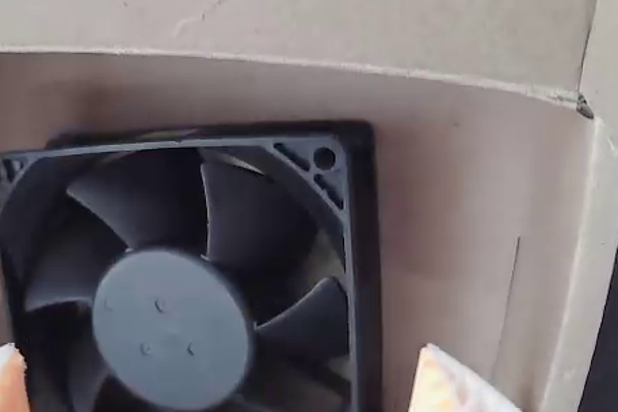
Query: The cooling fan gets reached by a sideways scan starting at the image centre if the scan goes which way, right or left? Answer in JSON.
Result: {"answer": "left"}
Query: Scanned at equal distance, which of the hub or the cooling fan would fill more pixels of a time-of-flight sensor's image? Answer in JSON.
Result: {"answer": "the cooling fan"}
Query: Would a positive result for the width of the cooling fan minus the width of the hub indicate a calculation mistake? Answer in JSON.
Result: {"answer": "no"}
